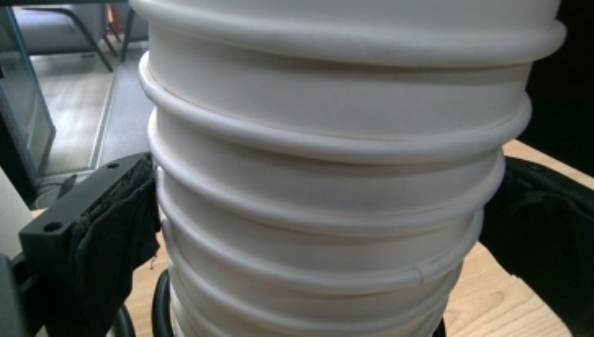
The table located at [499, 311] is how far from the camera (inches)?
It's roughly 11.0 inches from the lens.
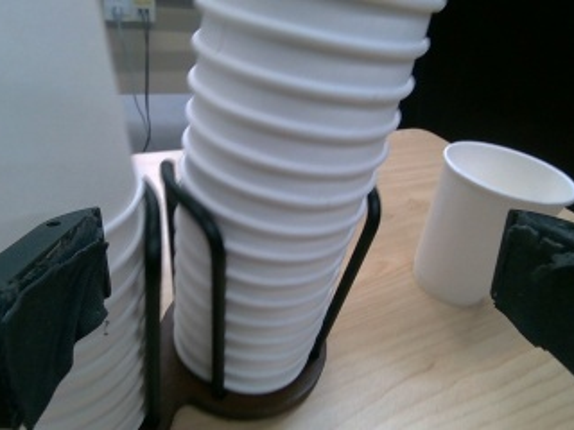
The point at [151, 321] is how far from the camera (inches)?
It's roughly 6.0 inches from the lens.
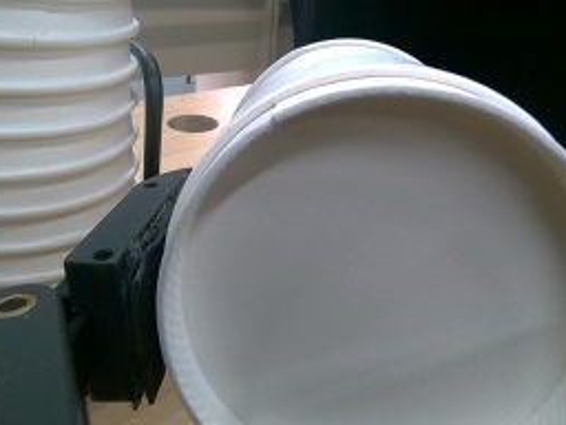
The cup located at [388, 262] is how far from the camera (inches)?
It's roughly 2.8 inches from the lens.
